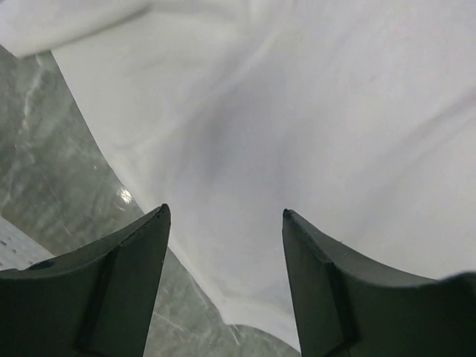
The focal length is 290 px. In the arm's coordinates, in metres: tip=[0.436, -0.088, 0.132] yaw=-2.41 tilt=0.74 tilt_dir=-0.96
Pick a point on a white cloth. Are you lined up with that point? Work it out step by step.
White cloth: at (233, 111)
Where the gripper would land if it went straight down: (217, 180)
Gap right in the picture ≈ 0.014 m
Gap up in the picture ≈ 0.061 m
Picture right, in the arm's axes = (cos(yaw), sin(yaw)) = (cos(-2.41), sin(-2.41)) = (-0.744, -0.668)
Picture up, in the arm's axes = (-sin(yaw), cos(yaw)) = (0.668, -0.744)
Move = gap right * picture right + gap up * picture up = 0.014 * (-0.744, -0.668) + 0.061 * (0.668, -0.744) = (0.030, -0.055) m
New position = tip + move = (0.436, -0.088) + (0.030, -0.055) = (0.466, -0.143) m
Length of the move = sqrt(0.030^2 + (-0.055)^2) = 0.063 m
Lined up (within 0.02 m)? 0.063 >= 0.02, so no
